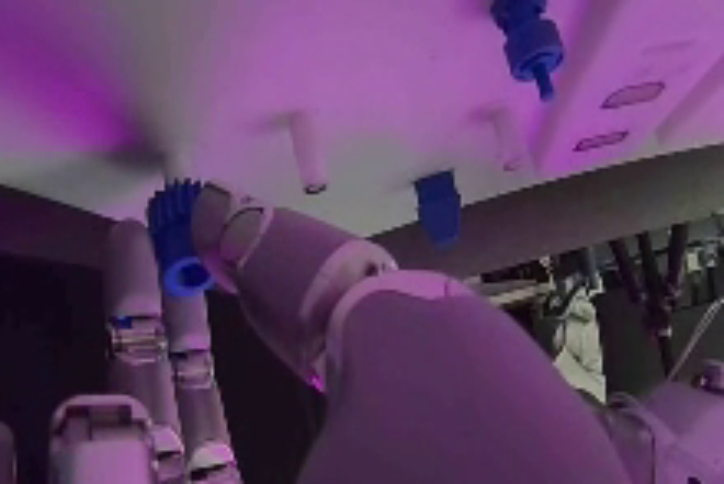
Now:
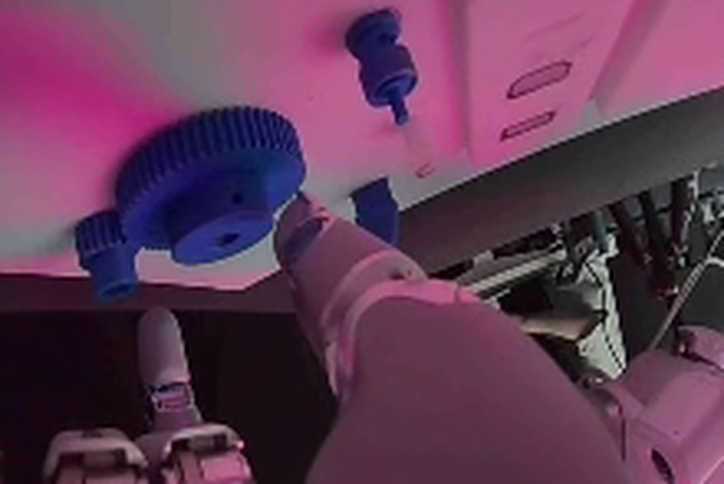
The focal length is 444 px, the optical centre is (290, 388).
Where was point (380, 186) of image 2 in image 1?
[444, 178]
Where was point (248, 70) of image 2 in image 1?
[392, 8]
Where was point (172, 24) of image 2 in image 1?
out of view
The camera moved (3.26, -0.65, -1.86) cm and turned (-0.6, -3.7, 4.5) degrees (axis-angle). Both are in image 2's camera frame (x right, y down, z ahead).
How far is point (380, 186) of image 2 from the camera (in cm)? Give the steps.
Same point in image 1: (444, 178)
Lens distortion: too large to triangulate
Depth by eye ≈ 19.7 cm
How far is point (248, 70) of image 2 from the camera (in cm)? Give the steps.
Same point in image 1: (392, 8)
Lens distortion: too large to triangulate
Depth by eye ≈ 9.9 cm
